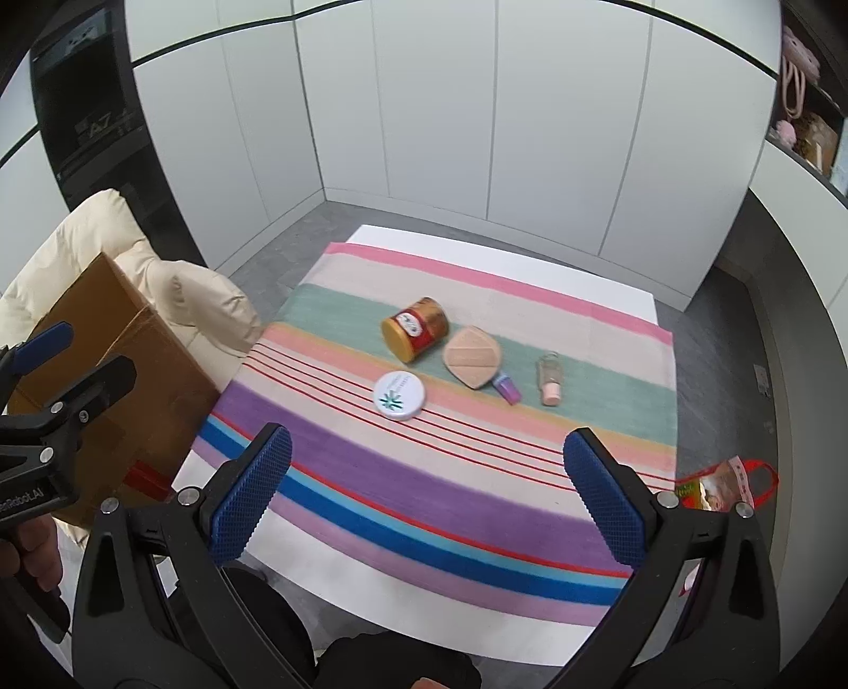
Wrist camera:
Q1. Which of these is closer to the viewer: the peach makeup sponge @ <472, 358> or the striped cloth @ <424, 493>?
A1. the striped cloth

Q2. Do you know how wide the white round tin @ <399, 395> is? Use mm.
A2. around 59 millimeters

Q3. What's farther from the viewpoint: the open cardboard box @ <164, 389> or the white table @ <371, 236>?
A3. the white table

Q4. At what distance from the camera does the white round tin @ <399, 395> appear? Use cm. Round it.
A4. around 35 centimeters

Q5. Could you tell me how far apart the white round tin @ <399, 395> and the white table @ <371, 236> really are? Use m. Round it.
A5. around 0.33 meters

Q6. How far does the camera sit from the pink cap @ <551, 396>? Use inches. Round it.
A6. around 13 inches

